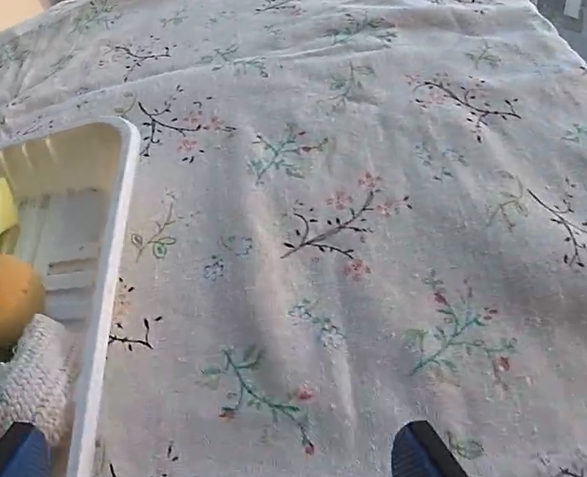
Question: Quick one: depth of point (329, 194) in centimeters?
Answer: Around 22 cm.

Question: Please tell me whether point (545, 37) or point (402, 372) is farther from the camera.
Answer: Point (545, 37).

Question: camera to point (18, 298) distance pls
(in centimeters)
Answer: Around 18 cm.

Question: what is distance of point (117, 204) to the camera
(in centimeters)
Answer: Around 20 cm.

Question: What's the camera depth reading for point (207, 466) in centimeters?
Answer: Around 16 cm.

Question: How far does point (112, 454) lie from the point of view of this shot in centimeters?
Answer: Around 17 cm.

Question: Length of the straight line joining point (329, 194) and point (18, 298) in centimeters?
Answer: Around 14 cm.

